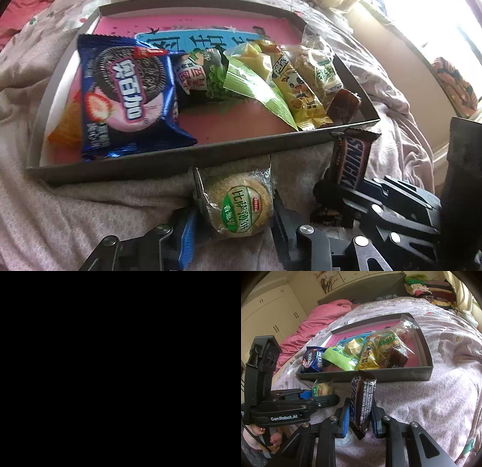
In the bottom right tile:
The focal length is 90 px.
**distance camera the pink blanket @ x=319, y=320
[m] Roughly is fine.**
I'd estimate 0.64 metres.

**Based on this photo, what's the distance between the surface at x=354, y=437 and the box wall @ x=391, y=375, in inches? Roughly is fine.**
~4 inches

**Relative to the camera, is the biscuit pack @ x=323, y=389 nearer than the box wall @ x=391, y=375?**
no

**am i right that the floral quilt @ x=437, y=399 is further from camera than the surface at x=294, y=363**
no

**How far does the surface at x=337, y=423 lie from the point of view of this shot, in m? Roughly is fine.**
Close to 0.07 metres.

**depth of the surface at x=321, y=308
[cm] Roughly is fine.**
Depth: 61 centimetres.

